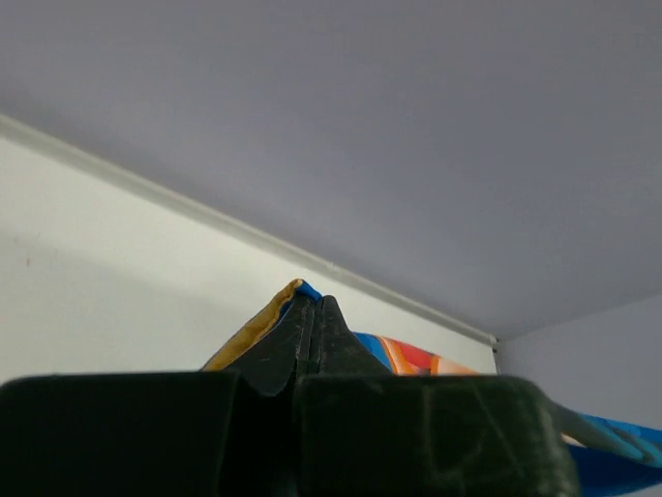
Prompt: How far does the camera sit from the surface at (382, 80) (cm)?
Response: 43.9 centimetres.

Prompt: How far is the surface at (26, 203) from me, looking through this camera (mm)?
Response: That's 443 millimetres.

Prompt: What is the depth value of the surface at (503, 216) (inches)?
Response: Its depth is about 24.6 inches.

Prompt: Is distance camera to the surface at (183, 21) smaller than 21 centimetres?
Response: no

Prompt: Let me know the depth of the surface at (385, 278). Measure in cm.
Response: About 78.5 centimetres from the camera.

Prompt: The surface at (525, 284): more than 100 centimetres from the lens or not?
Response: no

